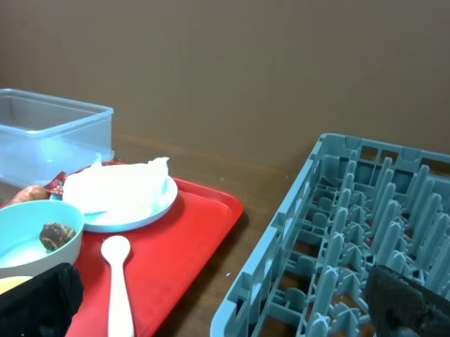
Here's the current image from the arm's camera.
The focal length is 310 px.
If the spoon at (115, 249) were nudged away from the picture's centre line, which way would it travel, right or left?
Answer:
Left.
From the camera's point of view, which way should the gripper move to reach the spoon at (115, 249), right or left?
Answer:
Left.
